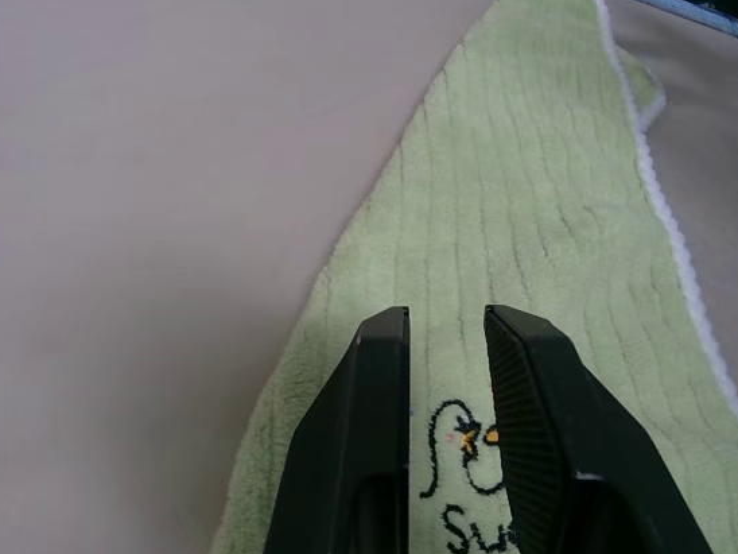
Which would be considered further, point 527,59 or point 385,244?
point 527,59

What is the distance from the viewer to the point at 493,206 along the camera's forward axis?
0.228 metres

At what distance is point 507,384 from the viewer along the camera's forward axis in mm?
82

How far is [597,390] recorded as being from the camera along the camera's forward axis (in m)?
0.068

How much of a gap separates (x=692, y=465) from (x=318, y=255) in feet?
0.490

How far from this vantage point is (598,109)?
294mm

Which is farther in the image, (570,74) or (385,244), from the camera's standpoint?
(570,74)

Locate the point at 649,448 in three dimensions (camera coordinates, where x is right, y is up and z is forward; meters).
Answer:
(0.034, -0.021, 0.062)

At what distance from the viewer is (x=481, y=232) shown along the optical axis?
0.217m

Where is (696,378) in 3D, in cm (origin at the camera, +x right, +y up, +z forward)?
(12.4, -3.8, 19.4)

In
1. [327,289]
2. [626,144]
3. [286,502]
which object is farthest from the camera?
[626,144]

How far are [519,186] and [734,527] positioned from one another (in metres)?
0.152

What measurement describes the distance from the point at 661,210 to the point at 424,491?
0.602 ft

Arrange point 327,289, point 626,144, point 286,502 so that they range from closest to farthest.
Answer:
point 286,502 → point 327,289 → point 626,144

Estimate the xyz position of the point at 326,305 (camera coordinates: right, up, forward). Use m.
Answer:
(-0.014, -0.010, 0.181)

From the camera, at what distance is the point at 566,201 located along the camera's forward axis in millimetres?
241

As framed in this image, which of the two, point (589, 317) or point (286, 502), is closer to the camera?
point (286, 502)

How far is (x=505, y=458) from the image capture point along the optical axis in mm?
83

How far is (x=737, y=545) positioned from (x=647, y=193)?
0.524ft

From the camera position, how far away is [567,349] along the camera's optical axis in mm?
74

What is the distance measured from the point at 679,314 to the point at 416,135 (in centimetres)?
13.9

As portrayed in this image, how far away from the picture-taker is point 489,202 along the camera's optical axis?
0.230 meters

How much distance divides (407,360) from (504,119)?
0.738ft
